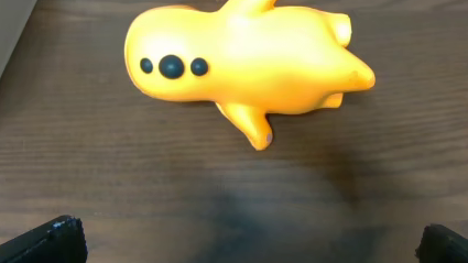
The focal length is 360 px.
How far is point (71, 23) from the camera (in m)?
0.287
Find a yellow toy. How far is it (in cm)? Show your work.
Pixel: (253, 57)
Edges: (162, 98), (348, 17)
Span in the image = sqrt((348 - 162)^2 + (98 - 17)^2) = 203 px
True span: about 11.7 cm
Depth = focal length * true span / span in the image = 360 * 11.7 / 203 = 20.7 cm
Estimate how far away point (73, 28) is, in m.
0.285
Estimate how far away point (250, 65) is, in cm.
19.2
